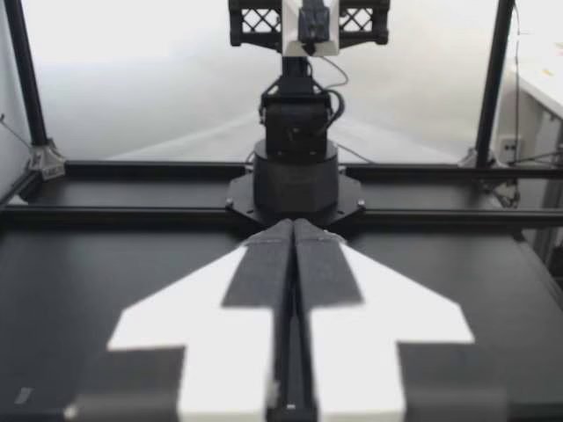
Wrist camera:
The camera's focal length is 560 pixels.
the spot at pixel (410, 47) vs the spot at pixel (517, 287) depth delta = 24.2 cm.
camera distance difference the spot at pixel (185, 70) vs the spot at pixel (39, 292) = 31.1 cm.
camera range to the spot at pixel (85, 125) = 95.3 cm.
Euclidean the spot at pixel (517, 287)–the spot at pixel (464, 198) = 20.8 cm.
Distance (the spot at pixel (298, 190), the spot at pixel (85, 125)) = 46.6 cm.
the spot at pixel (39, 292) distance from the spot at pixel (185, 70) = 45.8 cm.
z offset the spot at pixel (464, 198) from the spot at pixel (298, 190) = 15.1 cm.
